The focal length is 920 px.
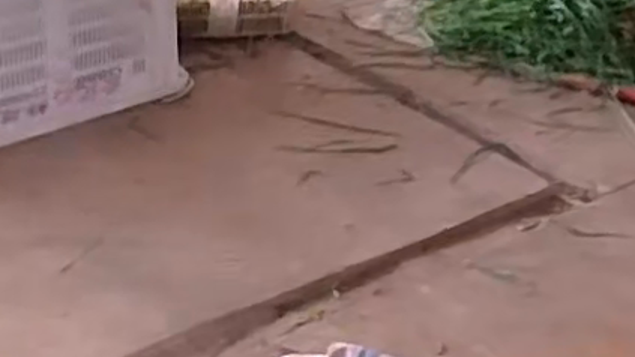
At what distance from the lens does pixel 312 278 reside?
143.3cm

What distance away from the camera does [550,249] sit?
165.2cm

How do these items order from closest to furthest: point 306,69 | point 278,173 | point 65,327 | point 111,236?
point 65,327 < point 111,236 < point 278,173 < point 306,69

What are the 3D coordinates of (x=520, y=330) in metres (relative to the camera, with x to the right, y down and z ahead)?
(0.302, 0.228, 1.423)

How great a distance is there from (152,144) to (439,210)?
557 millimetres

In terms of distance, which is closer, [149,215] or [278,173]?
[149,215]

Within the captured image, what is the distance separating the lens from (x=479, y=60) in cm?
232.3

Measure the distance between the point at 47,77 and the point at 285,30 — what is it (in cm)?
77.1

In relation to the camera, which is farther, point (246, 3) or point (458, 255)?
point (246, 3)

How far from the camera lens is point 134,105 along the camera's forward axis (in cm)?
187.1

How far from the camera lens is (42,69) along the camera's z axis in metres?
1.703

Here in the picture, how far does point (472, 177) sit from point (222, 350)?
2.352 feet

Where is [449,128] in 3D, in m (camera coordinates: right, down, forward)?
(0.275, -0.106, 1.959)

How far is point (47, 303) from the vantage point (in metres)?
1.291

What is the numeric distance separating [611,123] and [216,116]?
88.7cm

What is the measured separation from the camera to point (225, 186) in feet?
5.416

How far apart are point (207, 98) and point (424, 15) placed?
0.807m

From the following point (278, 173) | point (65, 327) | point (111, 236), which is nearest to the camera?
point (65, 327)

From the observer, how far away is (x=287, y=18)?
231.9 cm

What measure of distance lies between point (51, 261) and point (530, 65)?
53.50 inches

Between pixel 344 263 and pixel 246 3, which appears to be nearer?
pixel 344 263

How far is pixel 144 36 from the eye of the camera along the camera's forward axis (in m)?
1.841

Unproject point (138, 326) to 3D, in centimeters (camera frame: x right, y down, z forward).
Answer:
(-25.0, 20.7, 127.4)
